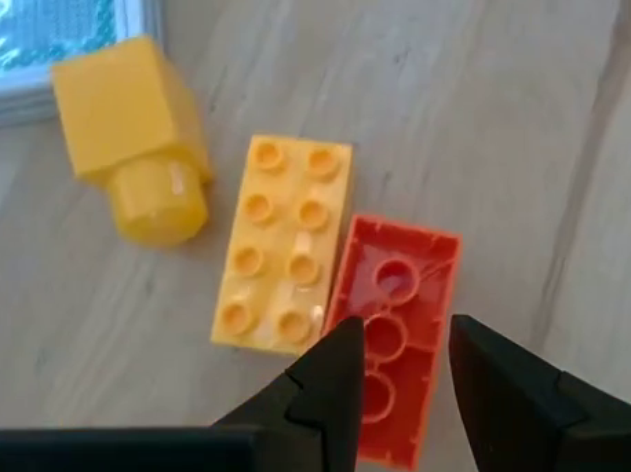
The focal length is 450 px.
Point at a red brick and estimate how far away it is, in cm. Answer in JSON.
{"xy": [390, 335], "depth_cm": 11.1}
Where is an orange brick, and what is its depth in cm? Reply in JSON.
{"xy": [284, 237], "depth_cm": 13.1}
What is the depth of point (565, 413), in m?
0.06
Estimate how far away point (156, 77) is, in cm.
13.1
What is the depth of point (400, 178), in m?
0.15
